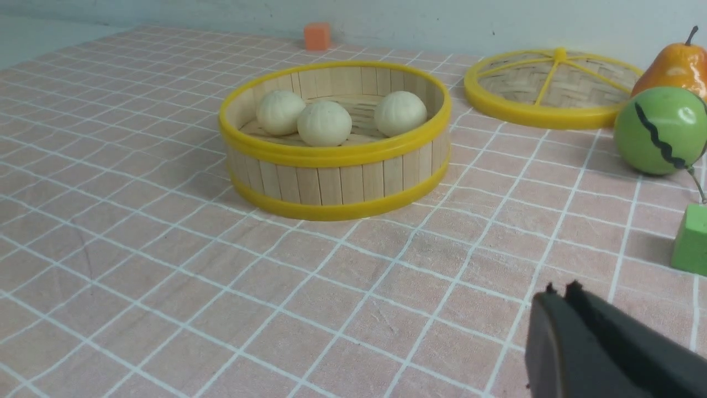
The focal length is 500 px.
How much distance separates the camera from pixel column 537, row 258?
1) 644 mm
2) 378 mm
3) 222 mm
Answer: 2
How much distance separates the camera from pixel column 295, row 375?
1) 1112 mm
2) 306 mm
3) 583 mm
4) 2120 mm
Answer: 2
How much distance separates the camera from pixel column 511, row 279?
1) 363 mm
2) 257 mm
3) 182 mm
4) 129 mm
Answer: 1
How much distance separates the camera from pixel column 608, row 94?
1) 57 mm
2) 561 mm
3) 261 mm
4) 122 mm
Answer: 2
How much distance separates the camera from pixel column 646, row 129?
1) 273 mm
2) 431 mm
Answer: 2
How much distance separates the camera from pixel column 90, row 49?
1) 253 mm
2) 1937 mm
3) 983 mm
4) 499 mm
Answer: 3
i need the depth for pixel column 586, row 105
1) 548 mm
2) 2185 mm
3) 1094 mm
4) 4364 mm
Answer: 1
